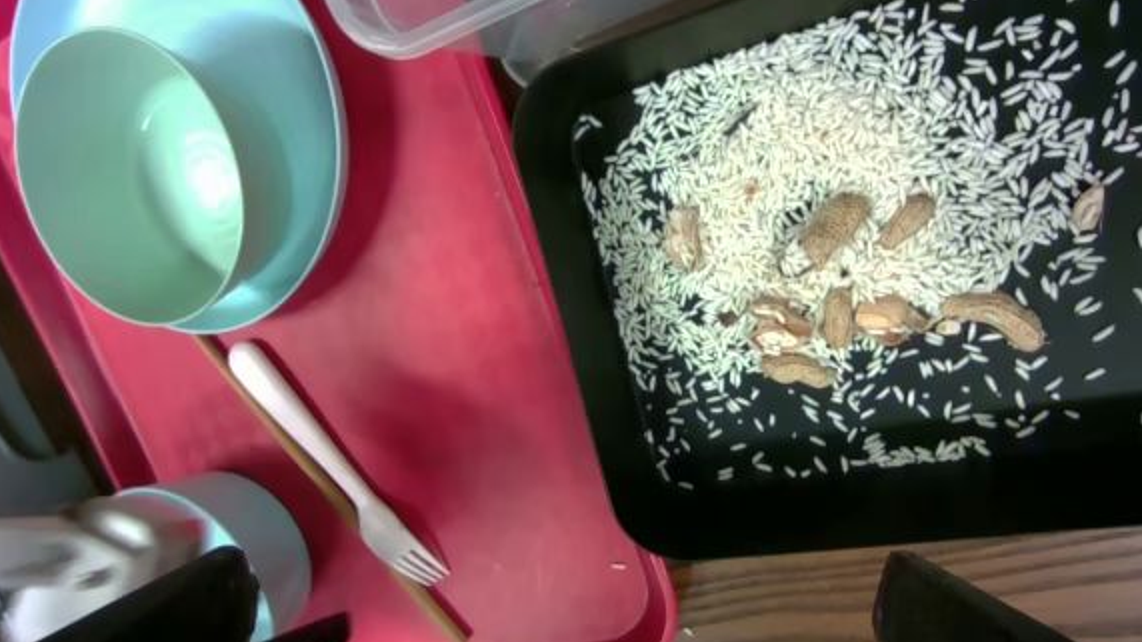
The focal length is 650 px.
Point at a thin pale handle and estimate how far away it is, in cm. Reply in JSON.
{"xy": [253, 367], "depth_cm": 32.4}
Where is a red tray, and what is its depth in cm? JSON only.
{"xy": [417, 343], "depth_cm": 30.0}
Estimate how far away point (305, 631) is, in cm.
28.4
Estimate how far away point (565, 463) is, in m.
0.294
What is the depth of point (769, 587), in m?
0.283
